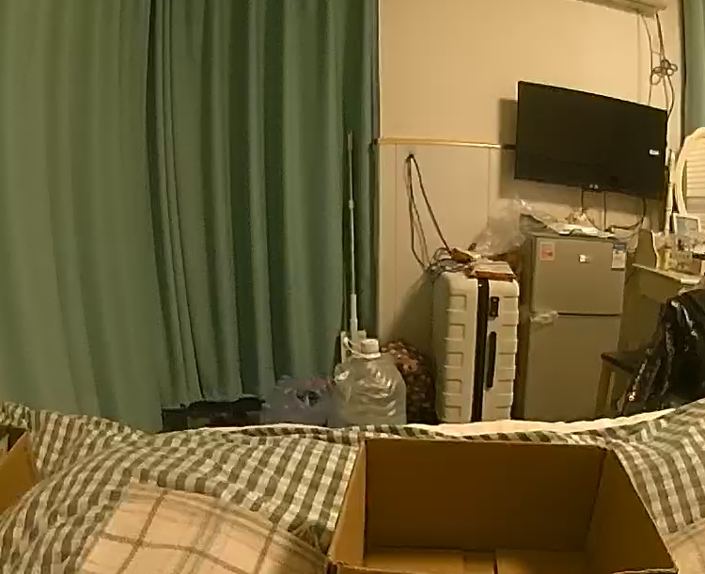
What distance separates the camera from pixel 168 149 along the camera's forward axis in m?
2.300

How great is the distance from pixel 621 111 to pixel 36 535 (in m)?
2.586

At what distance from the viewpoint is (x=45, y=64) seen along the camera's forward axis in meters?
1.306

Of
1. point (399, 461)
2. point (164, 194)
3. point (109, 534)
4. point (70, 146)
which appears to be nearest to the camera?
point (109, 534)

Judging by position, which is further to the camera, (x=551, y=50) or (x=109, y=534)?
(x=551, y=50)

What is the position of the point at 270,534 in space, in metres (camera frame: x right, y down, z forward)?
(-0.068, 0.193, 0.426)

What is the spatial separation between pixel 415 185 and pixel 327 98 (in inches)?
20.83

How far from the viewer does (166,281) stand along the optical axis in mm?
2356

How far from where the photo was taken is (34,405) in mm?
1205

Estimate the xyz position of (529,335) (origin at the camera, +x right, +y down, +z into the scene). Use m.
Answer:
(0.658, 0.164, 2.090)

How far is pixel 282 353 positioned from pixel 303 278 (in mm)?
342

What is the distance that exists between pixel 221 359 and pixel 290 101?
115.6 cm

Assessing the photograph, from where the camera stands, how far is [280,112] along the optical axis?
7.750 ft

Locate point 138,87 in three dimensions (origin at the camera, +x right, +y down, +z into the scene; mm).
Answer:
(-853, -859, 2165)

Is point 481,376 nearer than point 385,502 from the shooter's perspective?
No

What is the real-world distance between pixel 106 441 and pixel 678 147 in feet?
8.695

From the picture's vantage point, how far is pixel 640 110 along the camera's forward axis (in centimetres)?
230.6

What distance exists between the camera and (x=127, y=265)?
6.510 ft

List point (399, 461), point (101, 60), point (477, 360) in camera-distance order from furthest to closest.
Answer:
point (477, 360) → point (101, 60) → point (399, 461)

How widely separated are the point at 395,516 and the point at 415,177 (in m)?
2.053

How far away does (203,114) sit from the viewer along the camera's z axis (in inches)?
92.70

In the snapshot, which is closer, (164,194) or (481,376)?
(481,376)

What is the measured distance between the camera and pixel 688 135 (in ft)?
7.733
